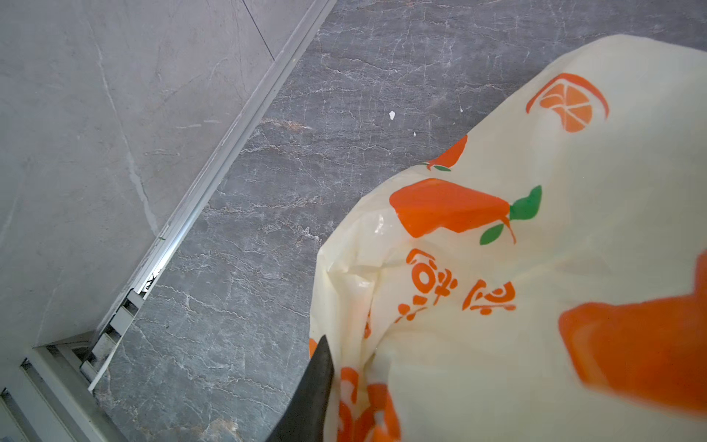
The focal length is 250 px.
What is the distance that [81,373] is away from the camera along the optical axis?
252mm

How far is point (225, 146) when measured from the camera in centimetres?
35.8

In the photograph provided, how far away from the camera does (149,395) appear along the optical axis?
0.229 meters

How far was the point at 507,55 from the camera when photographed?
0.268 meters

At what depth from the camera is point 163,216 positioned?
1.090 ft

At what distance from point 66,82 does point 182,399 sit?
0.281 metres

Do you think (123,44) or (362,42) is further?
(362,42)

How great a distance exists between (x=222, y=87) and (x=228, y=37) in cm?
5.9

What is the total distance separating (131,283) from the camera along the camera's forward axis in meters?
0.285

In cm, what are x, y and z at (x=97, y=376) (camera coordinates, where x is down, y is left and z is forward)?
(15.4, 25.4, 24.5)

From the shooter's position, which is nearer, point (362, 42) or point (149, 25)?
point (149, 25)

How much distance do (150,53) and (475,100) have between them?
1.130 ft

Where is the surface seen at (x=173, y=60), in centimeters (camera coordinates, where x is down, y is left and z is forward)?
(-15.9, 20.3, 27.8)

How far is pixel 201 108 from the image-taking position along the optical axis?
326 millimetres

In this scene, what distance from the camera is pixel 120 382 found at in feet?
0.782

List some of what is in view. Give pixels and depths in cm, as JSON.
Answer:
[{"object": "grey veined tabletop", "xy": [229, 229], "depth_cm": 26.7}]

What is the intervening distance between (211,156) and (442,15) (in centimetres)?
35.4

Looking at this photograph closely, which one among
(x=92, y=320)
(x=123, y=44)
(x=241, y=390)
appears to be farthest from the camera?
(x=92, y=320)
